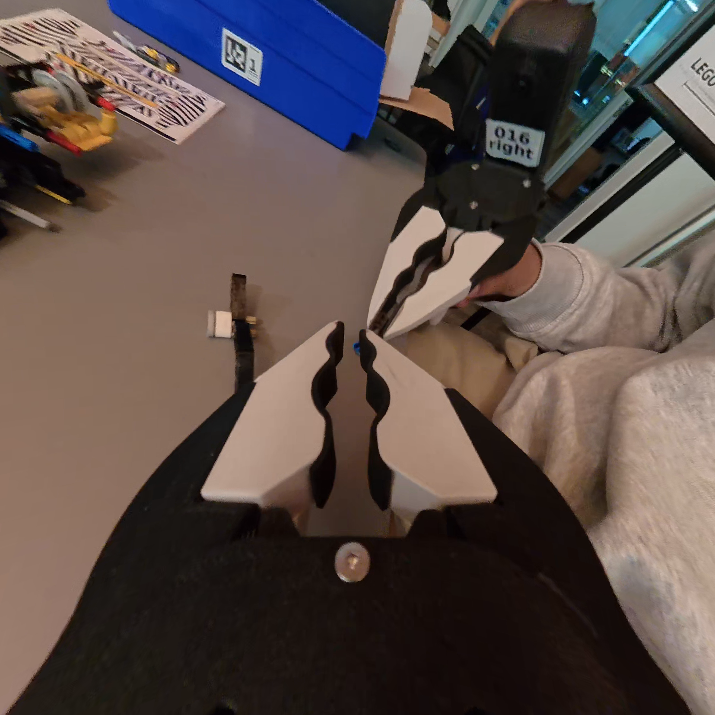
Which object lies further away from the lens, pixel (359, 119) or pixel (348, 370)?
[A] pixel (359, 119)
[B] pixel (348, 370)
A
Which object lies further away from the lens, pixel (406, 177) or pixel (4, 12)?
[A] pixel (406, 177)
[B] pixel (4, 12)
A
Which object lies further away from the lens, pixel (686, 196) or pixel (445, 232)?
[A] pixel (686, 196)
[B] pixel (445, 232)
A
